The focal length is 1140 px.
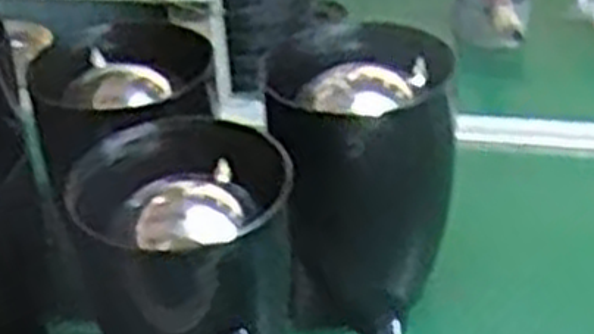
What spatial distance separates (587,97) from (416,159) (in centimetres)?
49.2

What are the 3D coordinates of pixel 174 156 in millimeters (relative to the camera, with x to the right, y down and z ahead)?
(-75, -6, 698)

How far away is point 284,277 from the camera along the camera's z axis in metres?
0.717

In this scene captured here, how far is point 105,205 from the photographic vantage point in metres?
0.668

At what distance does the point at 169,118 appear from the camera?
2.343 feet

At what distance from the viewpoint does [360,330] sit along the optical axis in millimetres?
808

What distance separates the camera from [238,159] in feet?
2.317

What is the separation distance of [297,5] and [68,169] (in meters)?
0.472

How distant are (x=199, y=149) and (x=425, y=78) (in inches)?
7.00

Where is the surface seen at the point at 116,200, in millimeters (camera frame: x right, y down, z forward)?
(-107, 20, 677)

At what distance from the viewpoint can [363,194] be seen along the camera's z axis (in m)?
0.775

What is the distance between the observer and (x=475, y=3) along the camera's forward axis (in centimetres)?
116.0

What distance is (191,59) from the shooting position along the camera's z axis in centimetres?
79.2

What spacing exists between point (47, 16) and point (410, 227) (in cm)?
42.9

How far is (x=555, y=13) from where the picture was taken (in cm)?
126.7

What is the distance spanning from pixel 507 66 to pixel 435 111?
511 millimetres

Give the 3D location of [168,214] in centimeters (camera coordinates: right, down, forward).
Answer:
(-7.6, 2.8, 66.9)

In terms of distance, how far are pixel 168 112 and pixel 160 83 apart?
0.288ft
